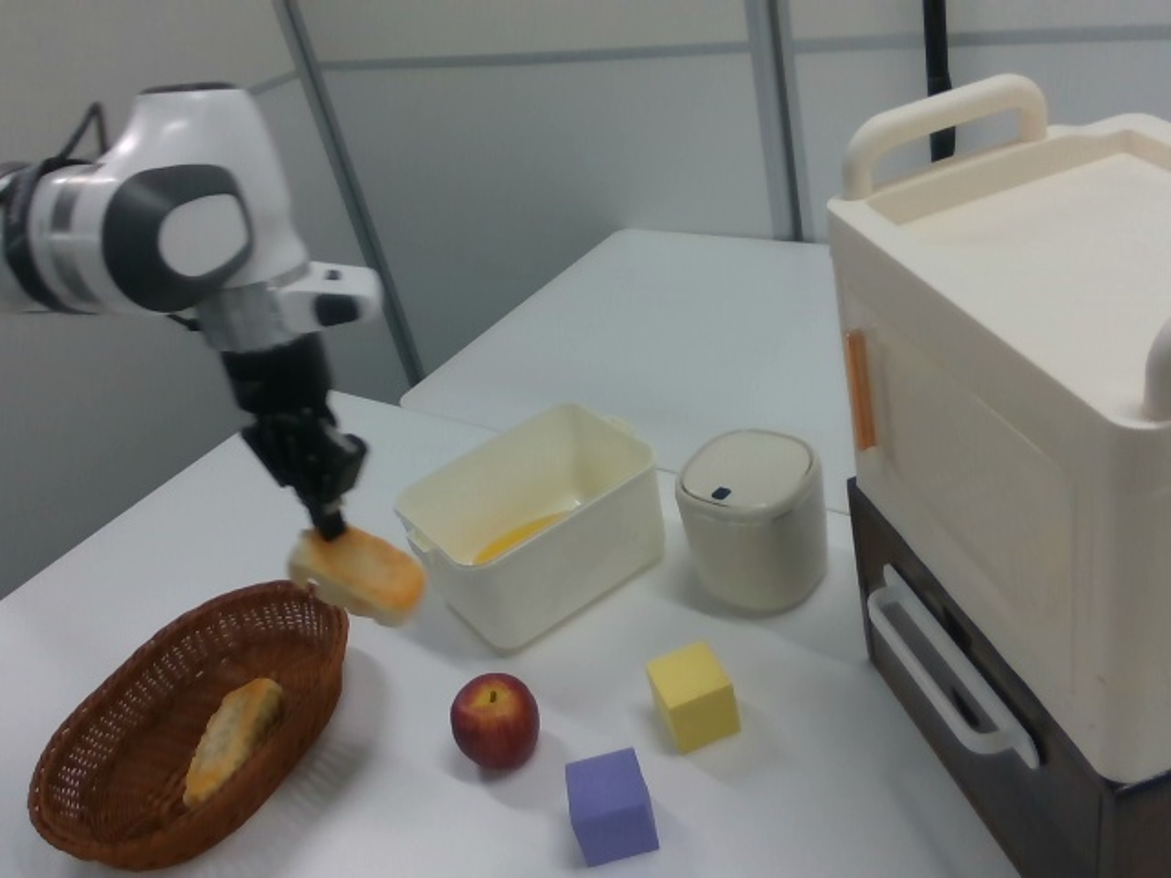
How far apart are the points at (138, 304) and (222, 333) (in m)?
0.101
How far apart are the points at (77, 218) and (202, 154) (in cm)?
9.1
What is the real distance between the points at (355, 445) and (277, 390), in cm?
7.1
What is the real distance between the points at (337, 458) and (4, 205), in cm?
27.6
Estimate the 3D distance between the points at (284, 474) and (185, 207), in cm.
27.4
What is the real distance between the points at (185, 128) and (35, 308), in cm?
15.8
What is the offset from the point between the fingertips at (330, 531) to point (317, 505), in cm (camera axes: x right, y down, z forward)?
-0.4, -2.3, -2.7
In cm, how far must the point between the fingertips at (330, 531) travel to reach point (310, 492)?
4.8
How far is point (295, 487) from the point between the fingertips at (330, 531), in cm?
5.0
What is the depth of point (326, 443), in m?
0.860
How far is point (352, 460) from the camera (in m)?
0.846
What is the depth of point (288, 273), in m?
0.788
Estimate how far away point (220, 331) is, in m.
0.793
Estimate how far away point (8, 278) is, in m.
0.717
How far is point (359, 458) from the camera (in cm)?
85.4
